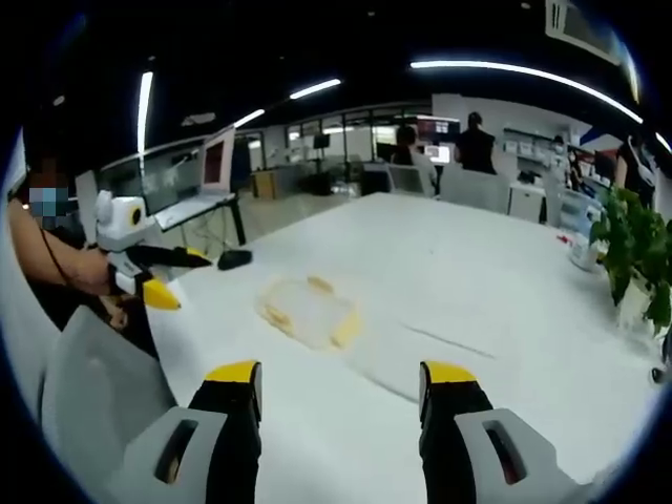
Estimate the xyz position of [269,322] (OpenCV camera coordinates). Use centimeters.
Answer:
(-11.8, 10.7, 34.6)

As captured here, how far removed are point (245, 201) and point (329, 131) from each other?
8.868ft

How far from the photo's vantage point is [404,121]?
4.491 metres

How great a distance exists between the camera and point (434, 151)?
111.58 inches

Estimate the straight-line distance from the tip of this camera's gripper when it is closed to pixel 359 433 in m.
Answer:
0.138

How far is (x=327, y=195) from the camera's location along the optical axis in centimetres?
471.0

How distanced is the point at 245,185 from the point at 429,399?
18.802 ft

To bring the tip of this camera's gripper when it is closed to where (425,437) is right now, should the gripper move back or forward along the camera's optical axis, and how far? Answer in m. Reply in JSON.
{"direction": "back", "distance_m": 0.070}

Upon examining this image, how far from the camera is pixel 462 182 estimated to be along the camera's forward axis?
3.961ft

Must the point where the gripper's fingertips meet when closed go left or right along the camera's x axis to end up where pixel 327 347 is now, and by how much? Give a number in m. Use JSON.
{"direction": "left", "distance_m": 0.030}

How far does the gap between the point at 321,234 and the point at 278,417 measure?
0.553 meters

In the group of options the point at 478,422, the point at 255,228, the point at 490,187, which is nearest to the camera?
the point at 478,422

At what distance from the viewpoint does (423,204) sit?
0.981 metres

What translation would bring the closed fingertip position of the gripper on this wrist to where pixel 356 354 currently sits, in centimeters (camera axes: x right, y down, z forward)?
(1.1, 7.5, 15.3)

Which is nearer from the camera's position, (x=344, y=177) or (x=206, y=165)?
(x=206, y=165)

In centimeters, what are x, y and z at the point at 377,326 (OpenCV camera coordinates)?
(5.7, 10.4, 32.6)

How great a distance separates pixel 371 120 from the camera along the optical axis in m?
4.673

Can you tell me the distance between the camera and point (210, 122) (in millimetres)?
4187

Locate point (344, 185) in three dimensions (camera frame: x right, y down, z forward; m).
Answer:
(0.106, -1.639, 4.815)

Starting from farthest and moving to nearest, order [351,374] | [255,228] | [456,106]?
1. [456,106]
2. [255,228]
3. [351,374]

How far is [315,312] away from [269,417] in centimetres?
19.4

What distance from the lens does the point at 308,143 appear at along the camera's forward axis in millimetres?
5056

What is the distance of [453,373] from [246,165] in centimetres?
579.2

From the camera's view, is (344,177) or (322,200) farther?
(344,177)

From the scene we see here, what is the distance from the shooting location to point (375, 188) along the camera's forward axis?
433.2 centimetres

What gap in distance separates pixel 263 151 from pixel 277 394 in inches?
230.65

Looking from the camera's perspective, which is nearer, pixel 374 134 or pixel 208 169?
pixel 208 169
